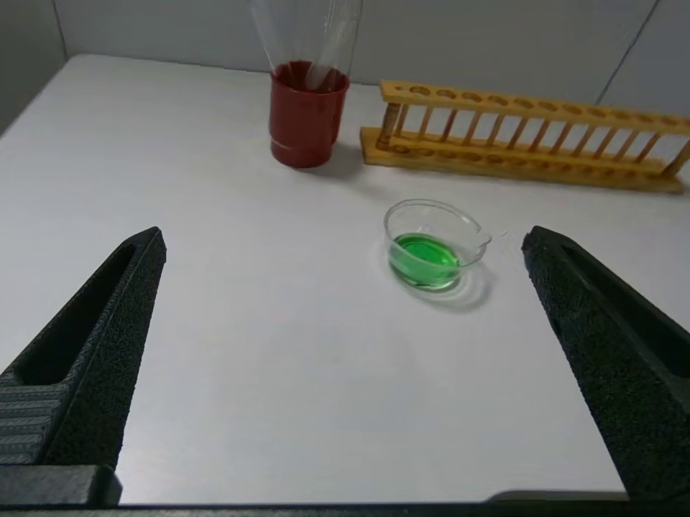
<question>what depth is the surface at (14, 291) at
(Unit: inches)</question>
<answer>Roughly 12.8 inches.</answer>
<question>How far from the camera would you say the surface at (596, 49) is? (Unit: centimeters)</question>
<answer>Roughly 68.4 centimeters.</answer>
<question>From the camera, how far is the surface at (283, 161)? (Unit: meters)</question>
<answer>Roughly 0.505 meters.</answer>
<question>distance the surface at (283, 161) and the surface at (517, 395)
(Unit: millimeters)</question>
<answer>Roughly 324 millimeters.</answer>
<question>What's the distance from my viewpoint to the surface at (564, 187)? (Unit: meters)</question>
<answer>Roughly 0.564 meters.</answer>
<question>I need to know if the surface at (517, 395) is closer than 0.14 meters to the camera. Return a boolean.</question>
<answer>False</answer>
